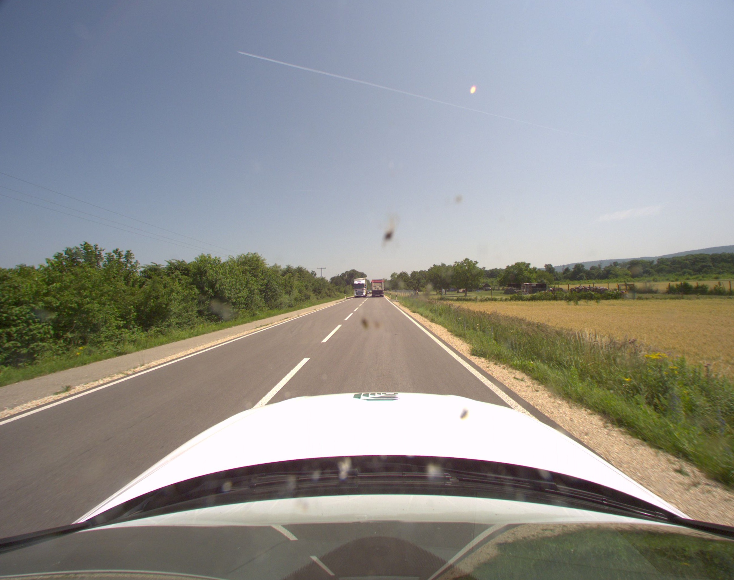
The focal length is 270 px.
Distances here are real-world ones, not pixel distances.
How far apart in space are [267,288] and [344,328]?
16158 mm

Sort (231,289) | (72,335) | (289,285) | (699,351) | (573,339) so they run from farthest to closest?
(289,285) → (231,289) → (72,335) → (699,351) → (573,339)

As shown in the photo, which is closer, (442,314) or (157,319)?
(157,319)

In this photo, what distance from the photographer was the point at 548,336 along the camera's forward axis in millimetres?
6083

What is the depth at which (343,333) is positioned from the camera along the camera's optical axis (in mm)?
9735

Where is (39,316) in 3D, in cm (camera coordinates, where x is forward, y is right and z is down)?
(771, -936, 77)

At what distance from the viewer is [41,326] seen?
7.63m

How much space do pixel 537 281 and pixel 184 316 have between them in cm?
7738

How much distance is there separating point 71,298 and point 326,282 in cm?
6335

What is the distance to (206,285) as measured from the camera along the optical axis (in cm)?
1553

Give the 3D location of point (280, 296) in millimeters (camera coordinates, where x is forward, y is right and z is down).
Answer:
(27636, -9225, 839)

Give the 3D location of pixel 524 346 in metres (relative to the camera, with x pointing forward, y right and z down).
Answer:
(7.01, 3.88, 1.47)

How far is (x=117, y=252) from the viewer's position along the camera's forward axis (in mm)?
16844

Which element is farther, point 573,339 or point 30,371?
point 30,371

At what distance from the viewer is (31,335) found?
7429 millimetres

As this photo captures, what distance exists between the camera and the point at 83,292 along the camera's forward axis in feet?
28.9

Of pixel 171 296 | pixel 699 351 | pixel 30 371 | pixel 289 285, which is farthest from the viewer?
pixel 289 285

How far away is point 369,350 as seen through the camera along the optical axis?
6.99m

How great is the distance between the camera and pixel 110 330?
10108mm

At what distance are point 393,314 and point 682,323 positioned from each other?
1338 centimetres

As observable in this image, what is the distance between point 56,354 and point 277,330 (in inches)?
245

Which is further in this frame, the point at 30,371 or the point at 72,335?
the point at 72,335

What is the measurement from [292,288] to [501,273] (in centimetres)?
6243
